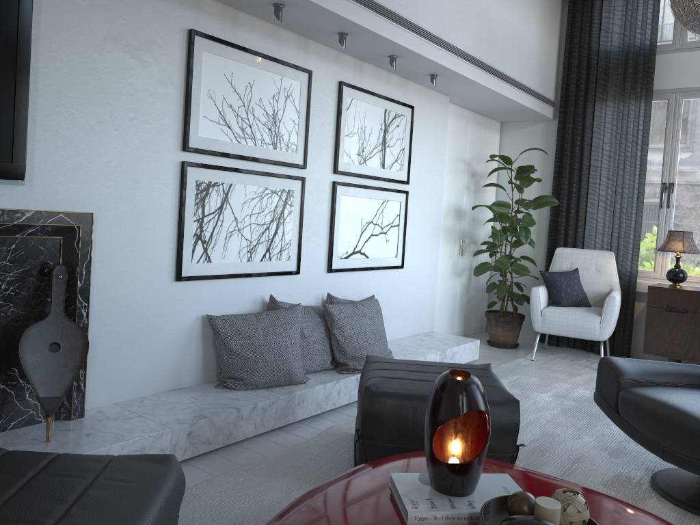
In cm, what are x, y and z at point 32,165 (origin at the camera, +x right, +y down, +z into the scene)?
(-111, -25, 212)

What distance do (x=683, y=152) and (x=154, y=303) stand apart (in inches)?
158

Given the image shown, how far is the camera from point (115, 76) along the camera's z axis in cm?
235

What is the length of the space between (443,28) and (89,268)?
240 cm

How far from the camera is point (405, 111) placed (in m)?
3.97

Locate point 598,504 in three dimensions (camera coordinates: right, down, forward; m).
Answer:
(0.61, 0.65, 1.49)

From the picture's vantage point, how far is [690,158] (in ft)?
15.0

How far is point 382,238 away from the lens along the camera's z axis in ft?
12.7

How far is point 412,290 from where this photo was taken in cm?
423

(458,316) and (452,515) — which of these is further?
(458,316)

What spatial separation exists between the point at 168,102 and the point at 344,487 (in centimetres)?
175

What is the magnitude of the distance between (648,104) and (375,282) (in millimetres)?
2570

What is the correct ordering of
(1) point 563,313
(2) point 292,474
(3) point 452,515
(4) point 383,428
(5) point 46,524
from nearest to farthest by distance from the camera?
1. (5) point 46,524
2. (3) point 452,515
3. (4) point 383,428
4. (2) point 292,474
5. (1) point 563,313

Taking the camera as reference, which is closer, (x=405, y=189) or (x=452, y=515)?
(x=452, y=515)

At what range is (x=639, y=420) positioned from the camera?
89.4 inches

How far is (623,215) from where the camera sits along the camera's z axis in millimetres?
4718

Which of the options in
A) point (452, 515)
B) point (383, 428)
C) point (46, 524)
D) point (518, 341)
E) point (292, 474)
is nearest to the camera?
point (46, 524)

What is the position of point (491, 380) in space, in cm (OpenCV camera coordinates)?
(54, 55, 232)

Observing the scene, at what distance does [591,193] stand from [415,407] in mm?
3375

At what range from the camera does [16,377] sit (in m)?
2.10

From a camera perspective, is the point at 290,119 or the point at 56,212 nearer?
the point at 56,212

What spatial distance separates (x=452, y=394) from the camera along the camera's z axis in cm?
138

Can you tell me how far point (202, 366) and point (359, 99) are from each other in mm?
1766
